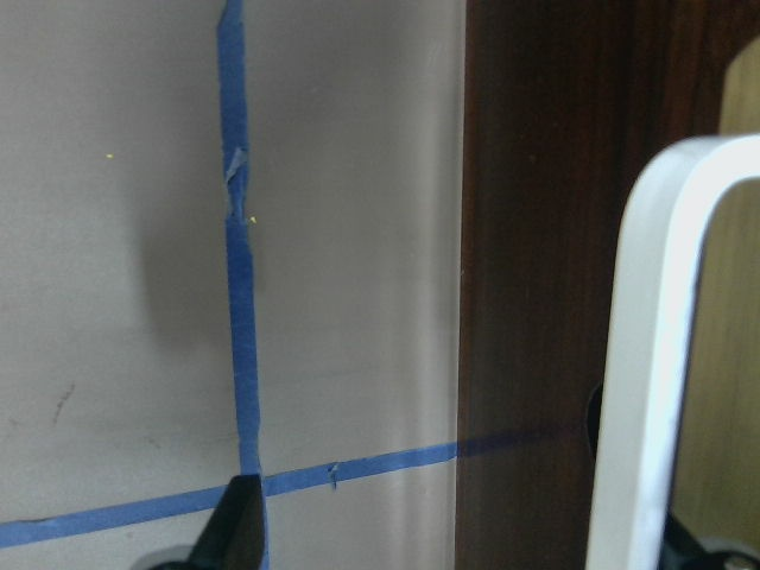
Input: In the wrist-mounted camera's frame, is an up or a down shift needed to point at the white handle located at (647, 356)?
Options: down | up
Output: up
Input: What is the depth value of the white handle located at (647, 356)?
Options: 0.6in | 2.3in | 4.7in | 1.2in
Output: 4.7in
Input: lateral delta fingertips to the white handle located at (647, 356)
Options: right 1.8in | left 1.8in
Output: right 1.8in
